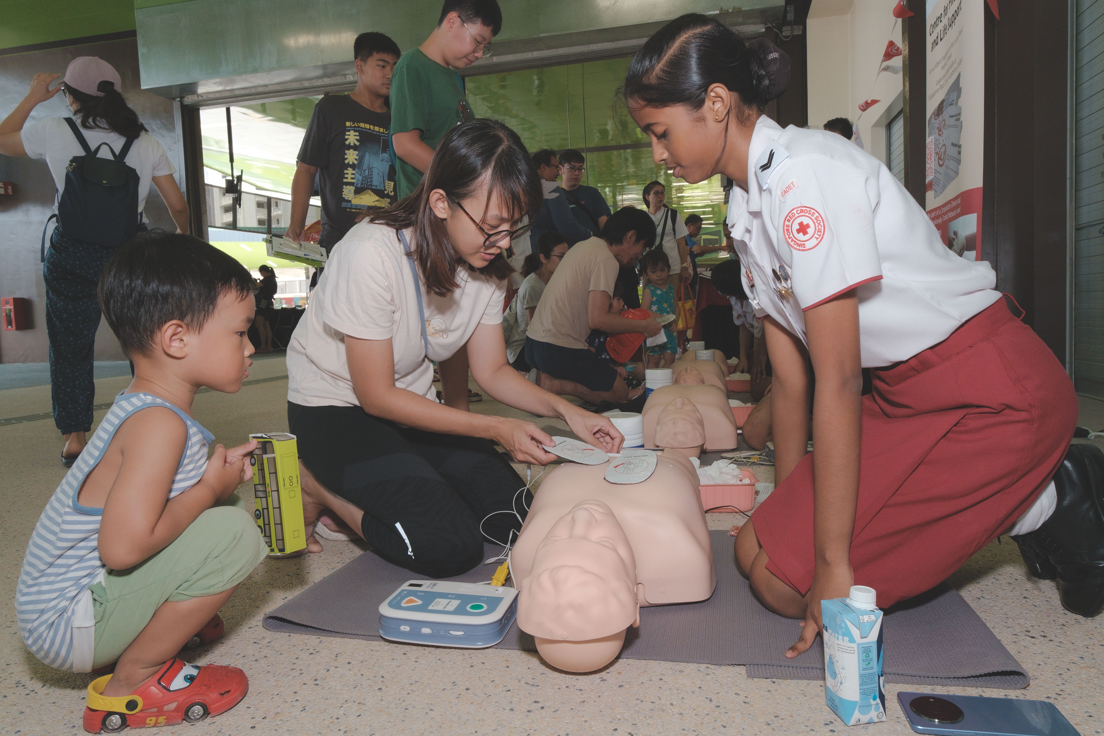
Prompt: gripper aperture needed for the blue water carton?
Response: The blue water carton: about 7 centimetres.

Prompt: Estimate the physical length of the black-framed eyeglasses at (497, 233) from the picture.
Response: It's 13 centimetres long.

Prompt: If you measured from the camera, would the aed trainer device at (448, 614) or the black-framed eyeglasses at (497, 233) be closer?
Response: The aed trainer device is in front.

